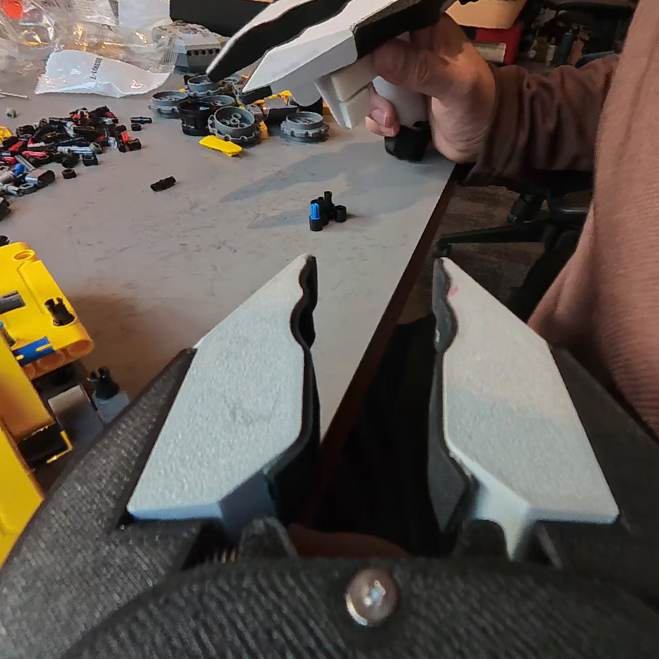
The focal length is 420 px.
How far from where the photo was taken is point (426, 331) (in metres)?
0.265

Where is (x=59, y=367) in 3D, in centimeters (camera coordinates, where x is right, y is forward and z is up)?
(-8.4, 14.8, -1.1)

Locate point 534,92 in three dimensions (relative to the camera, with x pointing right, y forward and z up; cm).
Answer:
(14.7, 27.2, 16.9)

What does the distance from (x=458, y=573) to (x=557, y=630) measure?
0.012 m

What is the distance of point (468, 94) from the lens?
25.8 centimetres

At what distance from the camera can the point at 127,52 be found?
0.453m

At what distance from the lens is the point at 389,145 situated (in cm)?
31.7

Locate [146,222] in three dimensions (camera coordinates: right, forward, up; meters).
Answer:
(-0.104, 0.259, 0.065)

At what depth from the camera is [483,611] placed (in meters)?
0.049

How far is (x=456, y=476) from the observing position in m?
0.070

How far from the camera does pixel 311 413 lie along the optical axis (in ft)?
0.262

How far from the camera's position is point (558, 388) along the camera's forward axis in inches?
3.12

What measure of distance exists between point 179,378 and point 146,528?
31 mm

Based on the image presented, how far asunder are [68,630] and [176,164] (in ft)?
1.024

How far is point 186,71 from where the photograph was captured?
0.495 meters
